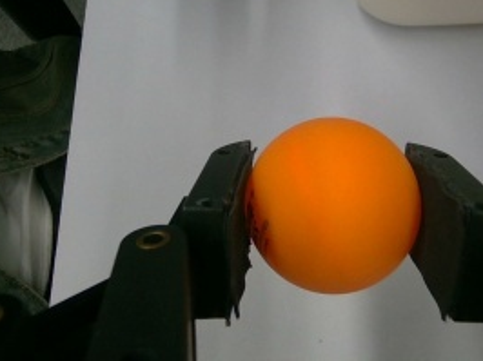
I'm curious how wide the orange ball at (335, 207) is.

3.2 centimetres

